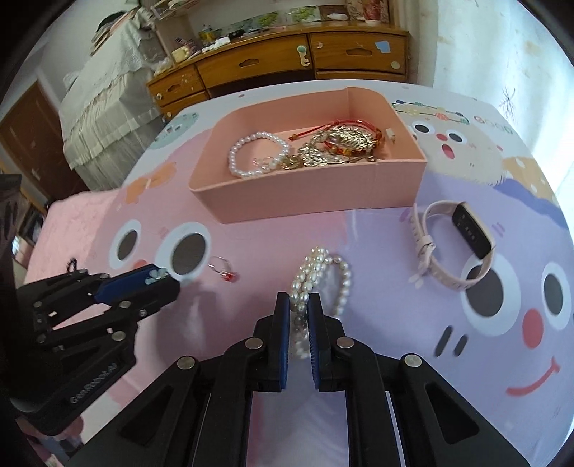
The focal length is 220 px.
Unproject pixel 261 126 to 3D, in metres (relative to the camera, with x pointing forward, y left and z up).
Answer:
(0.228, 0.041, 0.140)

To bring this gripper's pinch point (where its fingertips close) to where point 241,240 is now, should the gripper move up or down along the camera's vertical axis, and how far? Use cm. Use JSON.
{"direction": "up", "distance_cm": 4.2}

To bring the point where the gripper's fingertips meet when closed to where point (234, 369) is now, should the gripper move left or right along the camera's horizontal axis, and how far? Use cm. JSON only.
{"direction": "left", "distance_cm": 2.1}

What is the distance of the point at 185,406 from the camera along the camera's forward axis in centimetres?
4.6

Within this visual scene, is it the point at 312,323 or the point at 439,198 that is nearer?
the point at 312,323

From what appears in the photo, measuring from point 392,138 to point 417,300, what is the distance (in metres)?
0.138

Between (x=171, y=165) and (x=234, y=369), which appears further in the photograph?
(x=171, y=165)

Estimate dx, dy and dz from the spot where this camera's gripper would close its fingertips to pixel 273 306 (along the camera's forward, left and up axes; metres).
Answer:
(0.016, 0.017, -0.004)

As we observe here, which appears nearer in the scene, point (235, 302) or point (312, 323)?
point (312, 323)

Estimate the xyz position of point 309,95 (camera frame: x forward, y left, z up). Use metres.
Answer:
(0.192, -0.013, 0.160)

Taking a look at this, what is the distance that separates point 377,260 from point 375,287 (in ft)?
0.063

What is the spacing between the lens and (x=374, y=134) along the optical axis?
19.3 cm

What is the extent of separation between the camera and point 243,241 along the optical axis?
6.88 inches

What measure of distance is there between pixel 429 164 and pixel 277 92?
277mm

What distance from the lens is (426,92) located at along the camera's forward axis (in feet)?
0.821

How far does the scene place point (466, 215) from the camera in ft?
0.407

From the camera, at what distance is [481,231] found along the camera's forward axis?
4.46 inches

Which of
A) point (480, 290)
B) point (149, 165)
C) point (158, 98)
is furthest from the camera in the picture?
point (158, 98)

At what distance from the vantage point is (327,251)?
15.1 cm

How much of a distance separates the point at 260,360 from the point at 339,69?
2.877 ft

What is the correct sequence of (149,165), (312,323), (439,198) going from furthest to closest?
(149,165)
(439,198)
(312,323)

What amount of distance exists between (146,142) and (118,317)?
4.318ft

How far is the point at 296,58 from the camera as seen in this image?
0.580 m

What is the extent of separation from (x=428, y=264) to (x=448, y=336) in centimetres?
5.2

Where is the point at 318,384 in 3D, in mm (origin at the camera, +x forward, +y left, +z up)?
(63, -7, -45)

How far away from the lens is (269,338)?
82 mm

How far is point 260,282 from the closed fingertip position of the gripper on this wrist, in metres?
0.039
